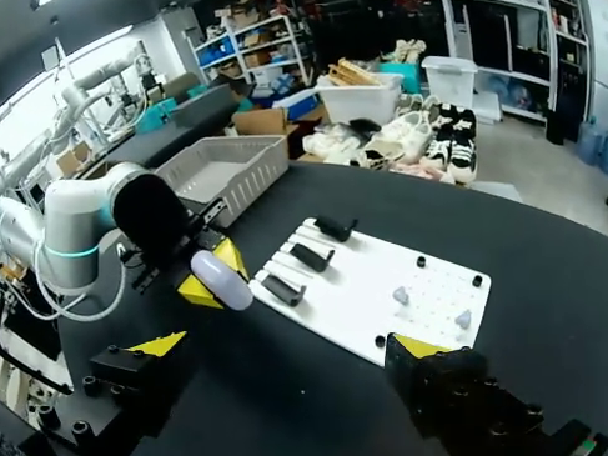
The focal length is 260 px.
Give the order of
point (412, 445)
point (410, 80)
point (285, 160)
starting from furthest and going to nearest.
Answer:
point (410, 80)
point (285, 160)
point (412, 445)

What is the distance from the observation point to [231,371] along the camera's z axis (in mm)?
279

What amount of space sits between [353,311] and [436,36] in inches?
138.96

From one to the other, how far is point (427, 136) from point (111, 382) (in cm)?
111.2

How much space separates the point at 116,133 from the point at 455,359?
3813 mm

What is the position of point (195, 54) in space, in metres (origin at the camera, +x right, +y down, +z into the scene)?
(-2.032, -3.399, 3.974)

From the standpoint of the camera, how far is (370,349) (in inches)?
10.11

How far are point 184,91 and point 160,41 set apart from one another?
193.0 cm

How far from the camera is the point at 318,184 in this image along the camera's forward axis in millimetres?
522

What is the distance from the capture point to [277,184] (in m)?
0.564

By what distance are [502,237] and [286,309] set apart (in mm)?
334

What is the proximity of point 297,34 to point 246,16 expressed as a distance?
90.9 centimetres

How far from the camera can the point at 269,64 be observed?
133.97 inches

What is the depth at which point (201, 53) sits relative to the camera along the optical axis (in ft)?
12.768

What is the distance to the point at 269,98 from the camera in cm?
322.5

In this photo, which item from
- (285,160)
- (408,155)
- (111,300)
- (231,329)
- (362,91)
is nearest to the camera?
(231,329)

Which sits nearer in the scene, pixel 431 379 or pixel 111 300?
pixel 431 379

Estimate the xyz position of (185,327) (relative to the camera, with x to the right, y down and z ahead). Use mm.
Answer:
(-175, 147, 342)

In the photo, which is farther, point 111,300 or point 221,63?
point 221,63

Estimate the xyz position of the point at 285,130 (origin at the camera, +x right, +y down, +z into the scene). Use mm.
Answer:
(-114, -621, 1594)

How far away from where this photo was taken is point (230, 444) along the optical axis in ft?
0.687

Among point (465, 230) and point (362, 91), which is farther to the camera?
point (362, 91)

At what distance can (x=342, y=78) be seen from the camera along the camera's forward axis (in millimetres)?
1264
